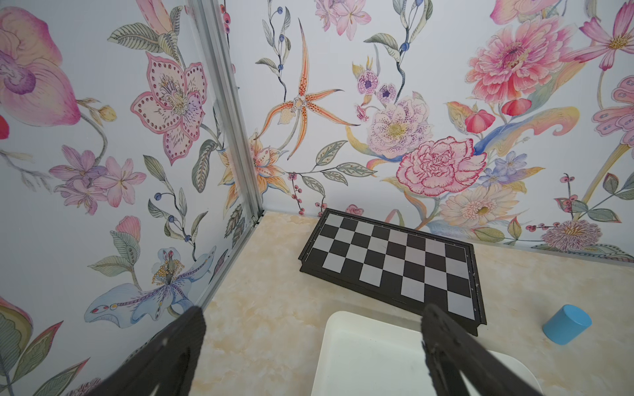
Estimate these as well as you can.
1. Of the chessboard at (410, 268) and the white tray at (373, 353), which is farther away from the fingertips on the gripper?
chessboard
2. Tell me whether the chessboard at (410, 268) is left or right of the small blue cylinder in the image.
left
